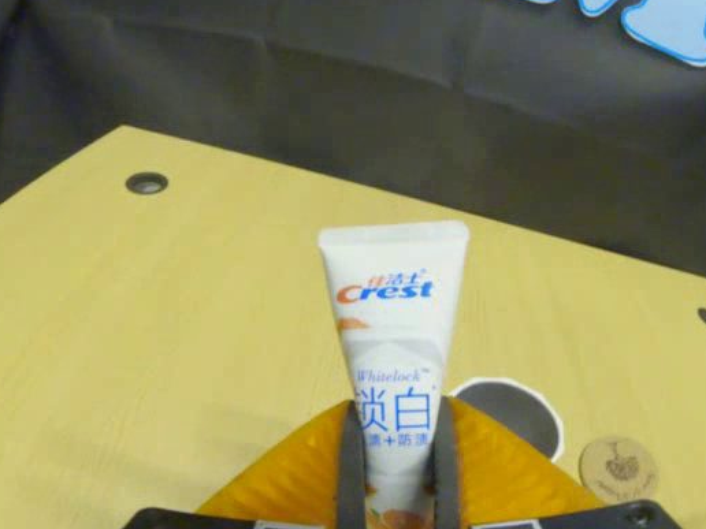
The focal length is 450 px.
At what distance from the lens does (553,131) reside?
22.42 inches

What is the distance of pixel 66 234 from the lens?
41.4 centimetres

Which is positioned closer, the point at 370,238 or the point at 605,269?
the point at 370,238

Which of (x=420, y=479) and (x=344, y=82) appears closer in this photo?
(x=420, y=479)

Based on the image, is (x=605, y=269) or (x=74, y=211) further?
(x=605, y=269)

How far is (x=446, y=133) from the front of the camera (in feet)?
1.968

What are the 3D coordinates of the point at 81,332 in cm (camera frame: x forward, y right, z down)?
(32.4, -23.6, 7.2)

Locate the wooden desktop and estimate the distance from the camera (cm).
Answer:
(97, 364), 30.2 cm

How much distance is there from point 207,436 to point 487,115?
0.567 m

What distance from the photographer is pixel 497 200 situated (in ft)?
2.129

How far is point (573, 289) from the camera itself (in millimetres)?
552

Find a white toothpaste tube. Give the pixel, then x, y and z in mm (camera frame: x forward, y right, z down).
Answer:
(396, 335), at (107, 10, 20)

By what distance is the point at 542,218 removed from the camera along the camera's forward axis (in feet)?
2.146

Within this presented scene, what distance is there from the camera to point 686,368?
45.2 cm

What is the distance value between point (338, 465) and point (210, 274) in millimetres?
354

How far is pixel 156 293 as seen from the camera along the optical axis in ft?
1.264

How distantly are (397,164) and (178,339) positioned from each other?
0.437 m

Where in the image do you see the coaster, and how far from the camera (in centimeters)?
(617, 469), 31.2 centimeters

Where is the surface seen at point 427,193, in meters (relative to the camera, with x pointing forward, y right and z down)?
(0.661, 0.115, -0.124)

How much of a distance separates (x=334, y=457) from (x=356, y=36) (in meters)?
0.595
